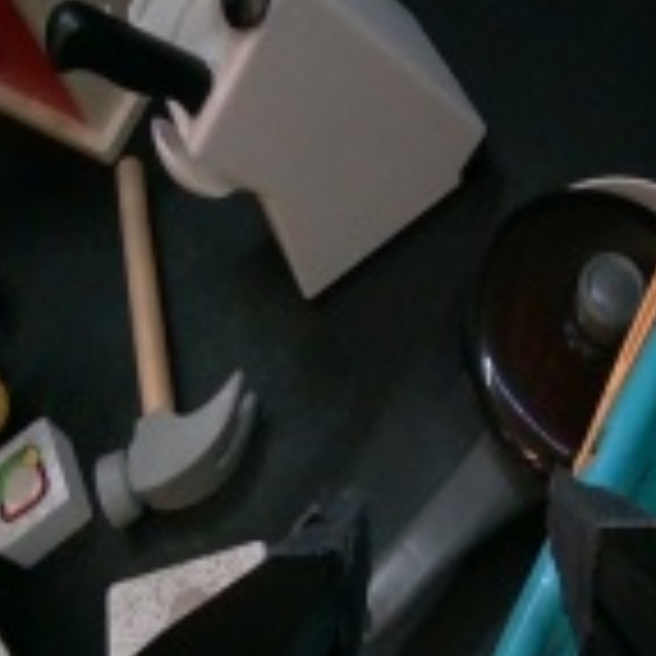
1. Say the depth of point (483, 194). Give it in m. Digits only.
0.398
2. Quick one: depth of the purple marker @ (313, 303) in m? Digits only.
not in view
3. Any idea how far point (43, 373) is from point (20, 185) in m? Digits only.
0.116
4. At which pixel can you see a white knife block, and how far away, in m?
(295, 75), 0.310 metres
